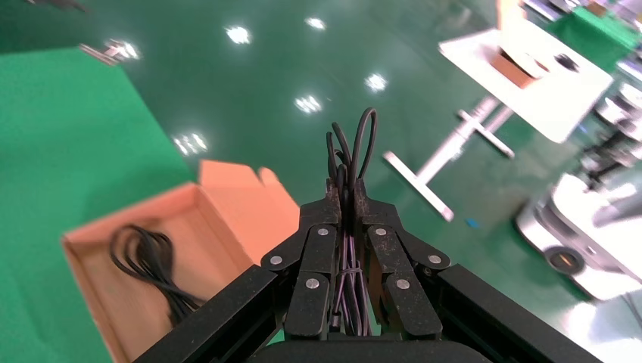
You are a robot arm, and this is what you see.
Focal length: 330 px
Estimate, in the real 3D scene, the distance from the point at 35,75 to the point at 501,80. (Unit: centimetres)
~141 cm.

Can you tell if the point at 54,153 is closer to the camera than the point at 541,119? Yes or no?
Yes.

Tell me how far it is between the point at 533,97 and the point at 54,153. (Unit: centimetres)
~147 cm.

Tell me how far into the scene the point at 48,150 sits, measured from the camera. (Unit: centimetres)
~53 cm.

